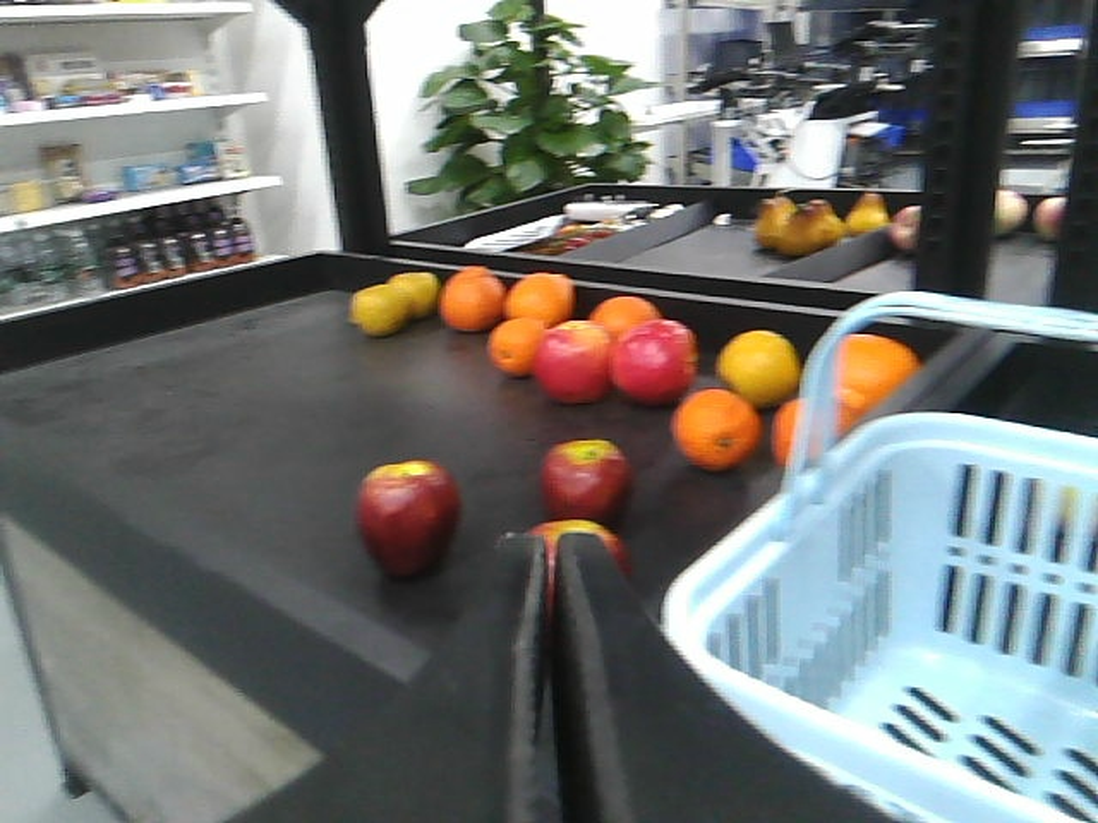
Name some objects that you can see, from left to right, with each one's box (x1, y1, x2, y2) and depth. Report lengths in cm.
1. yellow lemon: [350, 283, 412, 336]; 124.2 cm
2. yellow lemon: [388, 271, 441, 319]; 131.1 cm
3. orange fruit: [439, 269, 506, 333]; 121.1 cm
4. orange fruit: [487, 317, 546, 377]; 102.0 cm
5. orange fruit: [504, 273, 575, 326]; 113.9 cm
6. orange fruit: [588, 295, 662, 339]; 100.4 cm
7. white plastic basket: [664, 293, 1098, 823]; 50.3 cm
8. orange fruit: [671, 387, 763, 472]; 73.1 cm
9. yellow lemon: [717, 329, 801, 408]; 85.2 cm
10. orange fruit: [837, 334, 921, 410]; 78.9 cm
11. yellow pear: [846, 192, 890, 237]; 154.6 cm

